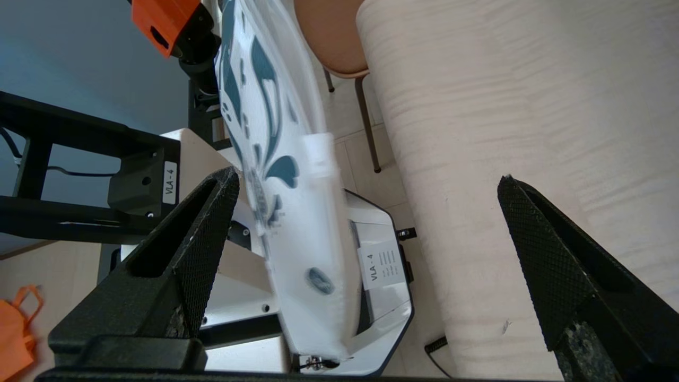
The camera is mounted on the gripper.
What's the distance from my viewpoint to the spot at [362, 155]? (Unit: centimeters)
131 centimeters.
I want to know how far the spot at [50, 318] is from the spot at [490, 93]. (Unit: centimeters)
193 centimeters.
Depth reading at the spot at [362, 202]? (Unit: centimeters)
95 centimeters.
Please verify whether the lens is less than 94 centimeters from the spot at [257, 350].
Yep.
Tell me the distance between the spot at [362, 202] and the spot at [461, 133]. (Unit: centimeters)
63 centimeters.
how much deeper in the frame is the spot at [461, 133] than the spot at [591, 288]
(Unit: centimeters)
26 centimeters.
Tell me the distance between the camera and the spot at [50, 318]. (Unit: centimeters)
148 centimeters.
